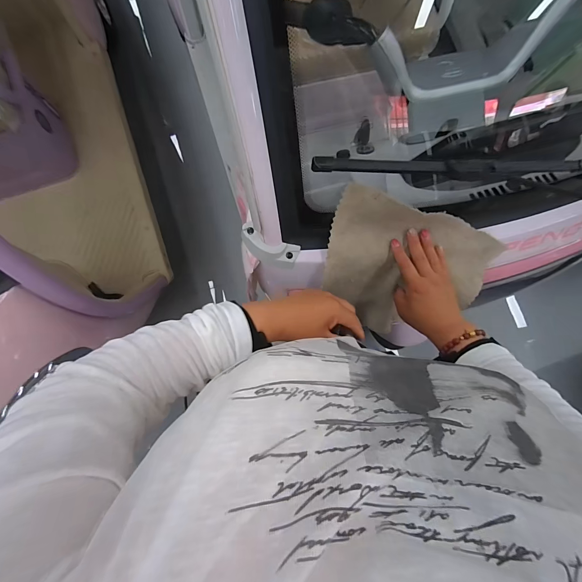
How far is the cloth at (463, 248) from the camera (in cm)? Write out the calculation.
Edge pixels: (328, 237), (481, 289)
True size ≈ 26.3 cm
Size in the image = √((481 − 328)² + (289 − 237)²) = 162 px
Focal length ≈ 310 px
Distance from the camera = focal length × true size ÷ size in the image = 310 × 26.3 ÷ 162 = 50.3 cm
